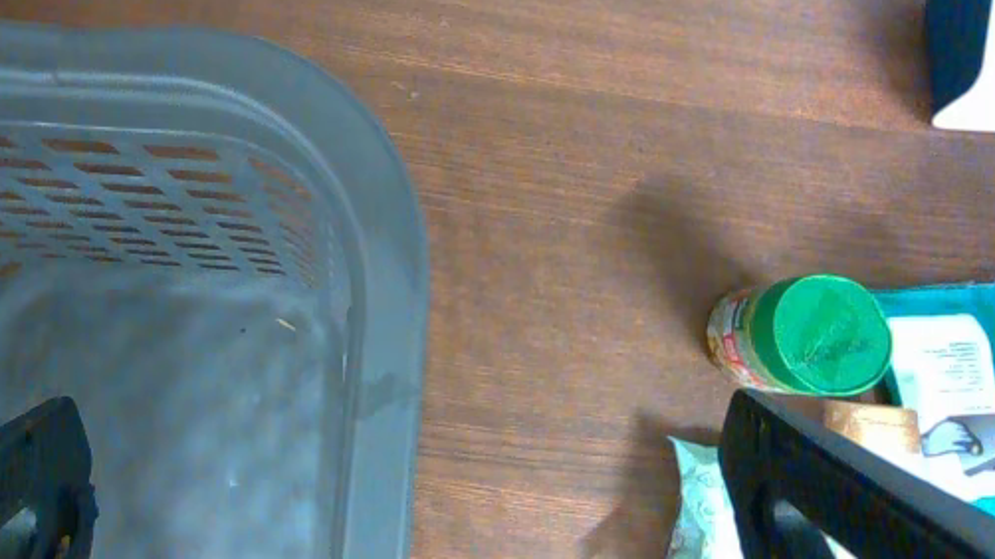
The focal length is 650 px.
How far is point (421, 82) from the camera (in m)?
0.482
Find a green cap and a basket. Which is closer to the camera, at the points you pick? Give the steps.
Green cap: at (817, 322), depth ~ 35.5 cm
Basket: at (96, 213), depth ~ 30.0 cm
Compare the depths: 30.0 < 35.5
Closer: basket
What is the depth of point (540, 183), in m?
0.464
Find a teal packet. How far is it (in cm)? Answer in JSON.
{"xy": [964, 377], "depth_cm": 41.1}
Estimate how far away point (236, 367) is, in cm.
40.0
